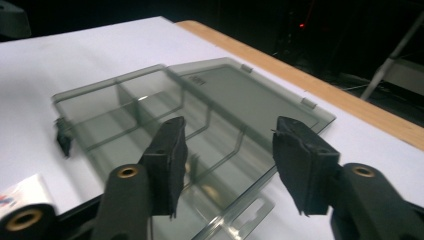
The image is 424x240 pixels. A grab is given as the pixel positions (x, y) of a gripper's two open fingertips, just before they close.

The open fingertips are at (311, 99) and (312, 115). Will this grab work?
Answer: Yes

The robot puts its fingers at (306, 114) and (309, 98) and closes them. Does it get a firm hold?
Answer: Yes

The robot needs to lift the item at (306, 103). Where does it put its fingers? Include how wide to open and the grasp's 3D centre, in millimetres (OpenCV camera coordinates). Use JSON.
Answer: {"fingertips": [[288, 98], [329, 113]], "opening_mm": 60, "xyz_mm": [141, -20, 315]}

